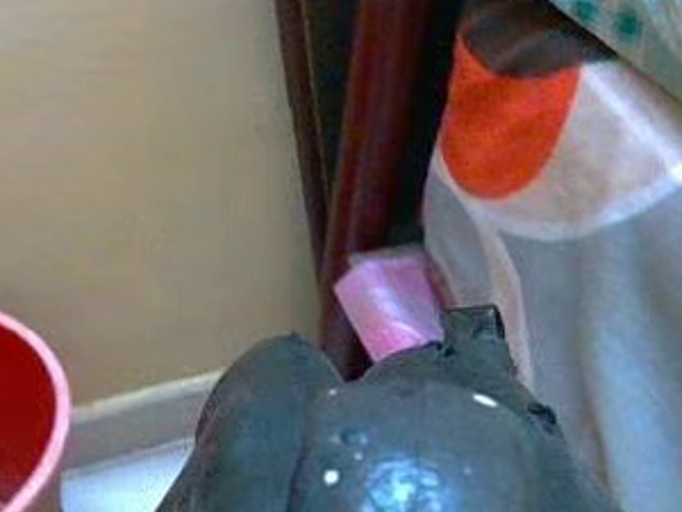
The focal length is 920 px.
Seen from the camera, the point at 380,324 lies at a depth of 622mm.
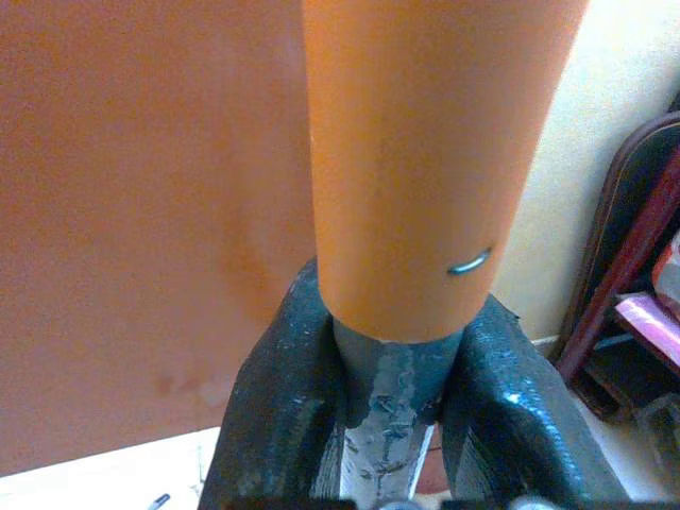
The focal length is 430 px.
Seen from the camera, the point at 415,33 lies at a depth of 44mm.
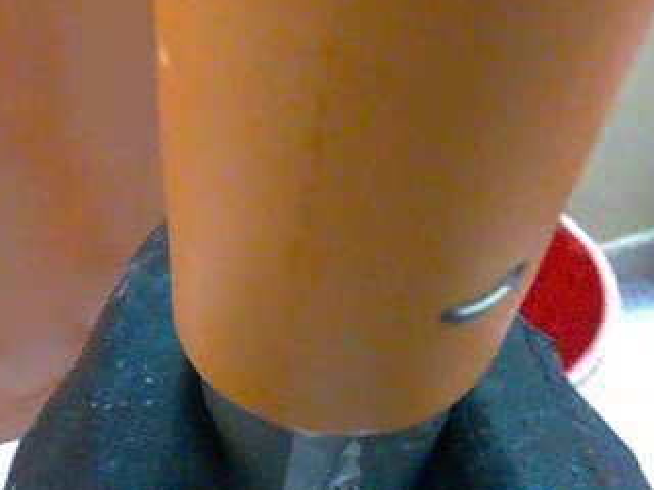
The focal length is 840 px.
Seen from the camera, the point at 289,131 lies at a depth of 51mm.
